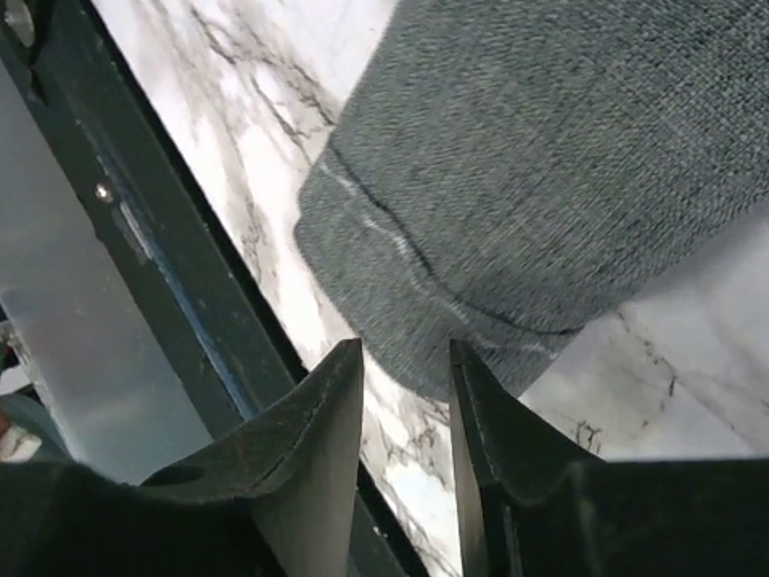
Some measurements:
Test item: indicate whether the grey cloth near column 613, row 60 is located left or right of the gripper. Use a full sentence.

To grasp the grey cloth near column 613, row 60, the jaws have to slide right.

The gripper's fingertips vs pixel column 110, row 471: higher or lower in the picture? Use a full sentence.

In the picture, the gripper's fingertips appear higher than pixel column 110, row 471.

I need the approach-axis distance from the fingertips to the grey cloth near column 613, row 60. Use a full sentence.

The approach-axis offset between the TCP and the grey cloth near column 613, row 60 is 0.7 inches.

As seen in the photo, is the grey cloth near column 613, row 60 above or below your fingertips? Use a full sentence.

In the photo, the grey cloth near column 613, row 60 is above the fingertips.

